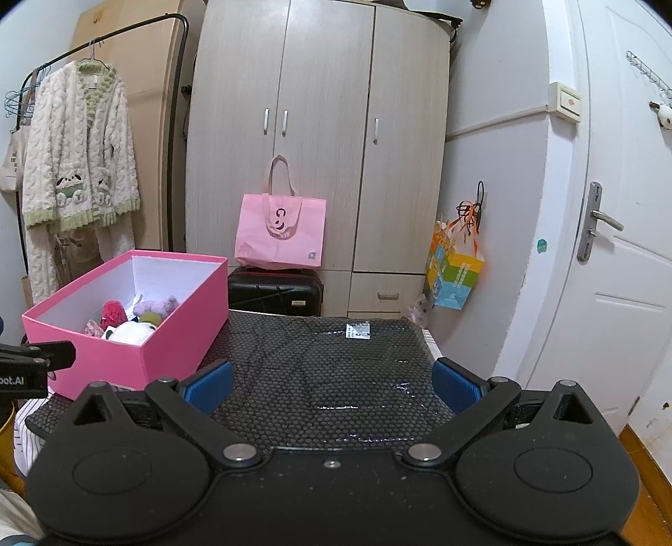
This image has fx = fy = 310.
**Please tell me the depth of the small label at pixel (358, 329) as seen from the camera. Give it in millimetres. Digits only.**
532

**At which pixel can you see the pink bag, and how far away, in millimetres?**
(280, 235), 1102 mm

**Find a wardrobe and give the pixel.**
(319, 126)

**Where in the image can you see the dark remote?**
No dark remote visible.

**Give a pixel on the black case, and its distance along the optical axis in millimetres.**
(274, 292), 1071 mm

